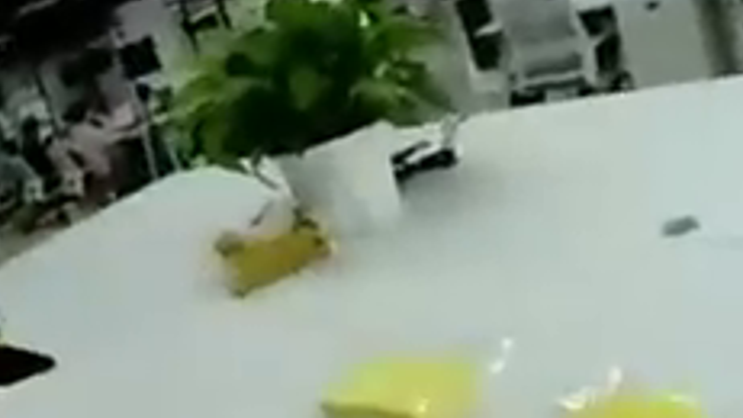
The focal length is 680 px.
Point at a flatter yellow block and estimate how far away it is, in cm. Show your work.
Pixel: (394, 413)
Edge pixels: (323, 413), (471, 413)
Size in the image = 471 − 323 = 148 px
True size ≈ 9.7 cm
Distance from the camera = focal length × true size / size in the image = 680 × 9.7 / 148 = 44.6 cm
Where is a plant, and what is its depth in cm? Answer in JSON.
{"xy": [329, 69], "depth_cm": 82.4}
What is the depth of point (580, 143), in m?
0.946
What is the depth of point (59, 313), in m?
1.029
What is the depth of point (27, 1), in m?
5.125
